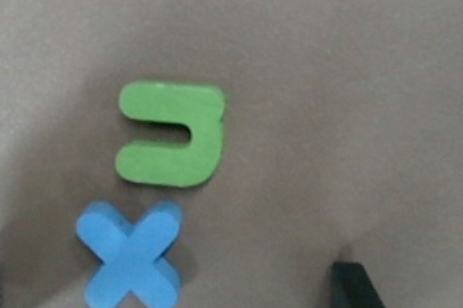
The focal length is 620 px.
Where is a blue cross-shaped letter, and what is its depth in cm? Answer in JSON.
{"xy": [131, 251], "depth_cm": 14.3}
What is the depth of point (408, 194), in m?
0.143
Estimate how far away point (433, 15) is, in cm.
13.9
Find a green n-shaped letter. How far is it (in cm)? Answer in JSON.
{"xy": [191, 105], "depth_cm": 13.8}
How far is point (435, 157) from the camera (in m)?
0.142
